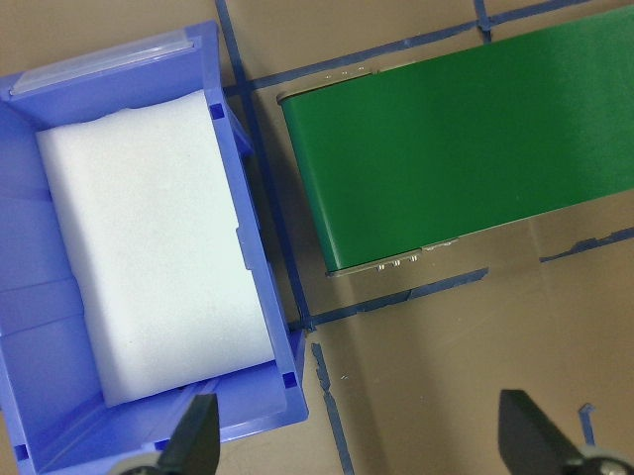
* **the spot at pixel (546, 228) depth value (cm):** 44.9
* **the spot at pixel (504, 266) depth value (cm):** 44.9
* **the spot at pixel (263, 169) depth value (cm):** 44.7
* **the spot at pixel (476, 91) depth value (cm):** 37.9
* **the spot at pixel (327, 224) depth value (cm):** 38.1
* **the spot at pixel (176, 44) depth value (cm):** 38.1
